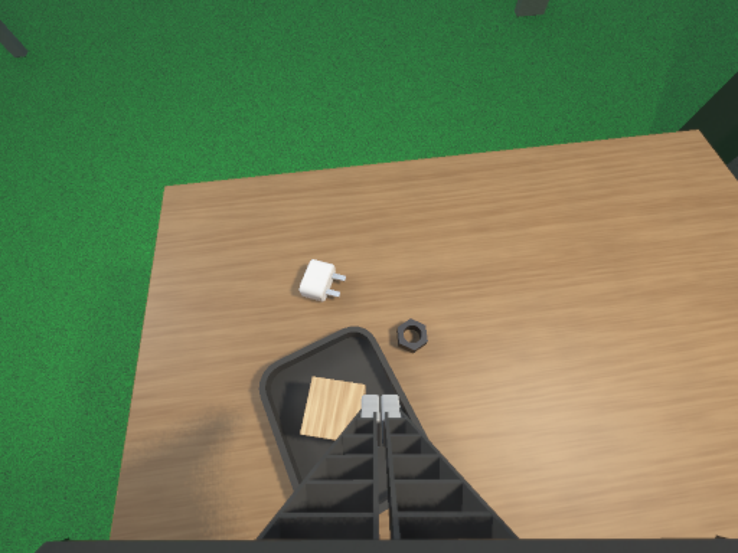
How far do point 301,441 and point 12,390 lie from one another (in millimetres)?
1494

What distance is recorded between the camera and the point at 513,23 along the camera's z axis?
213.9 cm

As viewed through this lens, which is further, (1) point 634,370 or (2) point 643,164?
(2) point 643,164

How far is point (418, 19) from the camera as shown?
2166 mm

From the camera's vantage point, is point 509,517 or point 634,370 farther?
point 634,370

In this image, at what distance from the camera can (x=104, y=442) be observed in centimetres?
114.1

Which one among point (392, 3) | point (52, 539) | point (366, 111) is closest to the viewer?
point (52, 539)

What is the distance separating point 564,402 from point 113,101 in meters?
2.440

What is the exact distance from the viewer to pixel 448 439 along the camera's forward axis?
35.4 centimetres

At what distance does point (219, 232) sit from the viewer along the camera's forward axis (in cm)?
46.5

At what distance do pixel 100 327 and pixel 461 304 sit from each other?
146.1 centimetres

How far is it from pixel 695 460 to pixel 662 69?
248.2cm

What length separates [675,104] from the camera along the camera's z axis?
1.818 meters

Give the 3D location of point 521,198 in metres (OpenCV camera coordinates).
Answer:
(0.216, -0.111, 0.486)

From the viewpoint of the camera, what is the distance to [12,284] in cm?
139.3

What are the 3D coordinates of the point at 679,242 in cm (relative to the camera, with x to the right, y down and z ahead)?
(41.1, -4.5, 45.3)

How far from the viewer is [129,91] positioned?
189.3cm
